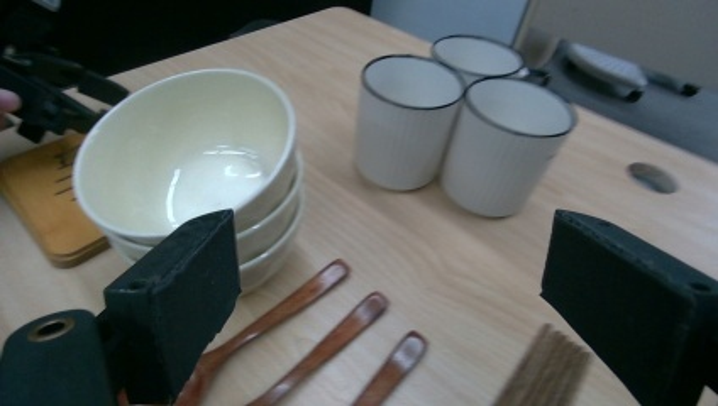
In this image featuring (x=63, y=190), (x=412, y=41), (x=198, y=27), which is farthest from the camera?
(x=198, y=27)

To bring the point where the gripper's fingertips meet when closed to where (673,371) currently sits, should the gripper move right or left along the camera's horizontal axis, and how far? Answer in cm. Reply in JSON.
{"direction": "right", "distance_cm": 4.5}

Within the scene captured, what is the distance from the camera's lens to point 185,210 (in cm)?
24.0

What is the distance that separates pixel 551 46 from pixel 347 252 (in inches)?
75.98

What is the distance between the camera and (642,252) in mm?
70

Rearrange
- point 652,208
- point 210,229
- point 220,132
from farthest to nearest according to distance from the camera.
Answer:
point 652,208, point 220,132, point 210,229

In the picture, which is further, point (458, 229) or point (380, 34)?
point (380, 34)

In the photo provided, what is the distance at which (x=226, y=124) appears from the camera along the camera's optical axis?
0.857 feet

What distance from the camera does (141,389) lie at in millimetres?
63

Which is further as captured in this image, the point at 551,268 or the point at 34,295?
the point at 34,295

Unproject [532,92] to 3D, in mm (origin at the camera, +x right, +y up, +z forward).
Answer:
(150, 95, 315)

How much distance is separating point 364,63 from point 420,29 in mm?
1354

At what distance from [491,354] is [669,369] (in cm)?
20.4

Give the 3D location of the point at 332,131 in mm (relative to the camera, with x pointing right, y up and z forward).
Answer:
(-28, 79, 406)

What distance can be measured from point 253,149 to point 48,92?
6.54 inches

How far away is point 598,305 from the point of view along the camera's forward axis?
0.254 feet

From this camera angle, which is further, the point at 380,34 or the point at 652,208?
the point at 380,34

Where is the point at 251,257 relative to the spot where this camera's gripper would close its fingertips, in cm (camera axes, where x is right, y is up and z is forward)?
(-7.0, -2.5, 10.0)

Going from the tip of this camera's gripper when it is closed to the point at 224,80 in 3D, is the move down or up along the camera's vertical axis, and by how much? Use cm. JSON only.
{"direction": "up", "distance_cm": 8.6}

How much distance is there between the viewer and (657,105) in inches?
65.29

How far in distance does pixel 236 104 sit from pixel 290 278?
0.131 metres

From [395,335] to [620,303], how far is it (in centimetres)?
19.6

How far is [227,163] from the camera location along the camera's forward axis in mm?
266

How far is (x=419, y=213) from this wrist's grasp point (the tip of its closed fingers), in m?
0.225

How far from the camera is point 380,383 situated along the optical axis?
0.747 ft

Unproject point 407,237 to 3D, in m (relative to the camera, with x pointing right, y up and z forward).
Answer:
(0.042, -0.030, 0.312)

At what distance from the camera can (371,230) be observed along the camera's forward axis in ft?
1.032
